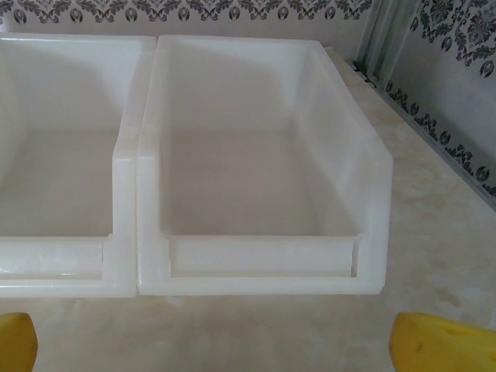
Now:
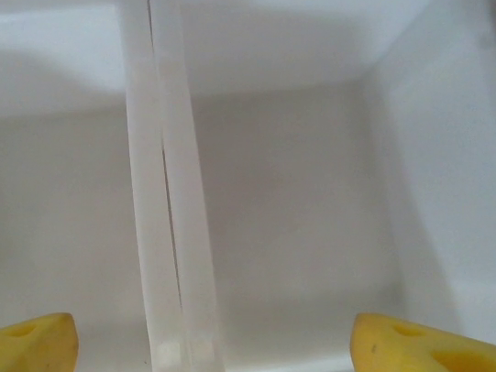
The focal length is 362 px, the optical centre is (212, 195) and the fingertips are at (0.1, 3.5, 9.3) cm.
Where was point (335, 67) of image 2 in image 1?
[268, 115]
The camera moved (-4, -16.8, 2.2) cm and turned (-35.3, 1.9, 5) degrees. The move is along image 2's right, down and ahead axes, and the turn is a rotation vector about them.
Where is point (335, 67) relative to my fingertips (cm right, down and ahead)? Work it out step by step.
In image 1: (268, 115)
Lens distortion: small
With the camera's turn undone = (268, 115) rotated by (35.3, -1.9, -5) degrees = (255, -209)
Parallax in y = -209 - 67 = -276 px
Pixels from centre = -209 - 195 = -404 px
Depth = (focal length · move down - pixels from centre · move ahead) / parallax = (362 · (-16.8) - (-404) · 2.2) / (-276) = (-6081.6 - (-888.8)) / (-276) = -5192.8 / (-276) = 18.8 cm
Right of the camera = (x - centre x) · depth / focal length = (335 - 212) · 18.8 / 362 = 6.4 cm
Down from the camera = (y - centre y) · depth / focal length = (67 - 195) · 18.8 / 362 = -6.6 cm
Offset = (right, down, depth) - fingertips = (6.4, -6.6, 18.8) - (0.1, 3.5, 9.3) = (6.3, -10.1, 9.5) cm
If I closed now, would that point be between the fingertips? no
